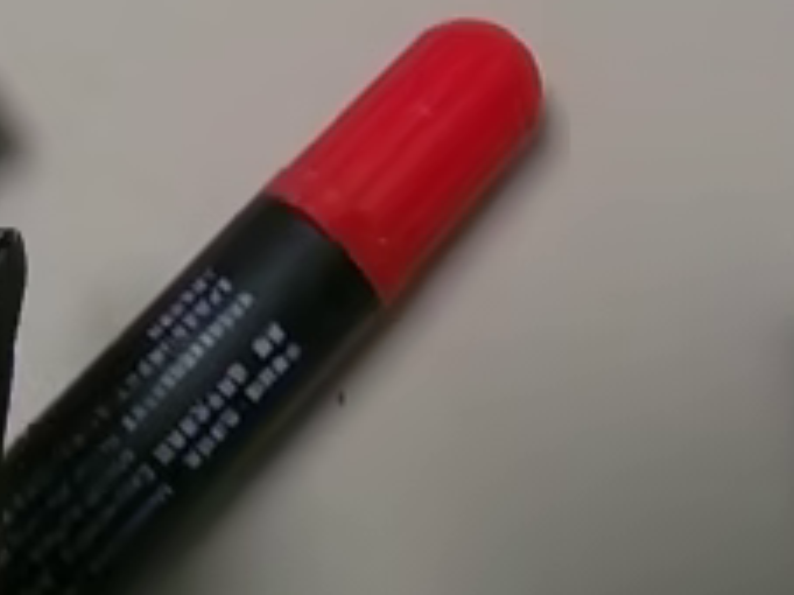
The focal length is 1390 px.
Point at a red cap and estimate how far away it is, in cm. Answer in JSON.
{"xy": [417, 162], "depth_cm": 14.3}
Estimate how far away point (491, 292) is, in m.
0.150
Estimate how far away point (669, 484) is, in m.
0.143
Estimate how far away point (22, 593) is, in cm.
12.6
